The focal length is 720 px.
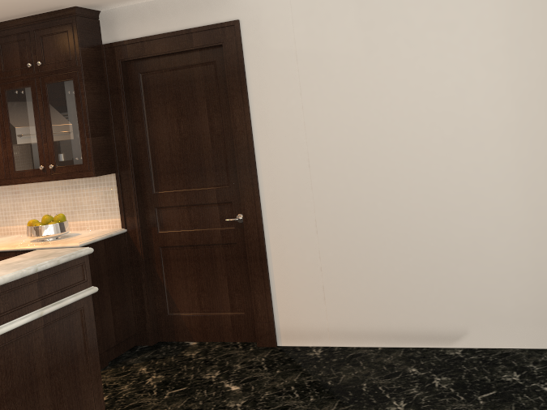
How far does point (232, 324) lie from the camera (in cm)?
540

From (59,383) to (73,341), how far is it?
0.19 metres

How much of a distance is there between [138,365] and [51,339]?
2092mm

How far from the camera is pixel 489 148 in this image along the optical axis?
452 centimetres

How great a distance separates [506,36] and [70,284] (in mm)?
2967

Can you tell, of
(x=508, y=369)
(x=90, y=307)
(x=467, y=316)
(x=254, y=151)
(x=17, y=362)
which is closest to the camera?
(x=17, y=362)

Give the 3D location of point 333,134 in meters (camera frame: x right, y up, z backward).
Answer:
(0.41, 0.48, -4.85)

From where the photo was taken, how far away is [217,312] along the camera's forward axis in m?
5.44

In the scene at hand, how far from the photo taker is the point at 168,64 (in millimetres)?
5279

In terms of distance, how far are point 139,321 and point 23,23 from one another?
8.00 feet

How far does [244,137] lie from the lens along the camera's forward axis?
506 centimetres

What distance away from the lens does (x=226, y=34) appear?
500 cm

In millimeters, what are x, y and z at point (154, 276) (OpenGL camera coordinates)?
(-923, -551, -5573)

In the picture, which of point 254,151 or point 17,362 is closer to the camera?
point 17,362

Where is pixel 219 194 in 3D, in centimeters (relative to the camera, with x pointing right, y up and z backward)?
(-40, 8, -529)

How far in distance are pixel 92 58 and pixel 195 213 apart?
55.0 inches

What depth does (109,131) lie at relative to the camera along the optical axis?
212 inches

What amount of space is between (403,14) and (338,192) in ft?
4.10

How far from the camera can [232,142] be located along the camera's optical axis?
519cm

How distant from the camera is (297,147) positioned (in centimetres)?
495

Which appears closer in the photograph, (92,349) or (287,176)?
(92,349)

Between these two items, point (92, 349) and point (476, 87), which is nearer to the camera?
point (92, 349)

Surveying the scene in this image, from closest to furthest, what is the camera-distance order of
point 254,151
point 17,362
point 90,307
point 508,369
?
point 17,362 < point 90,307 < point 508,369 < point 254,151
